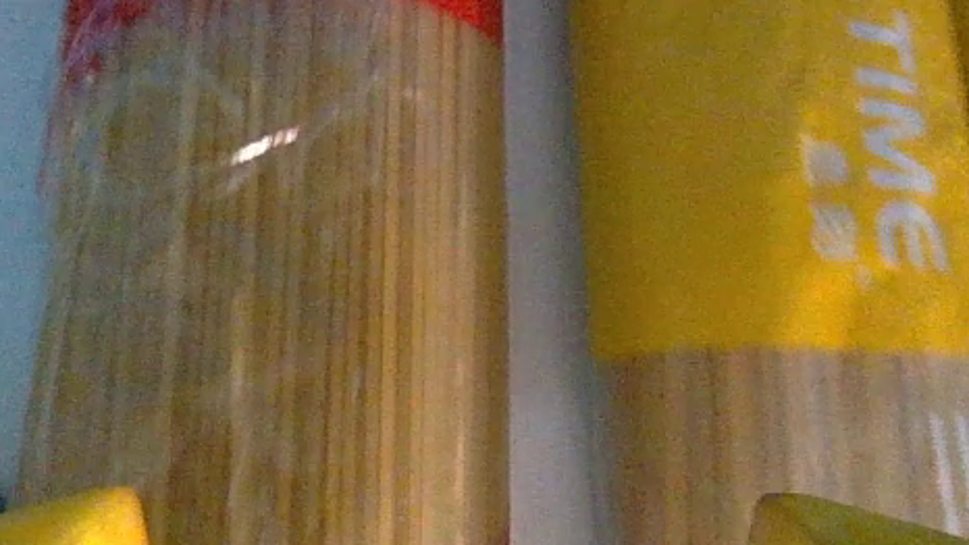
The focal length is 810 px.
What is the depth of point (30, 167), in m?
0.152
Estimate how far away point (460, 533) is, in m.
0.118
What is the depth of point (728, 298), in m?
0.139
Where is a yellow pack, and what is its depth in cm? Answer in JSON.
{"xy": [780, 188], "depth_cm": 14.3}
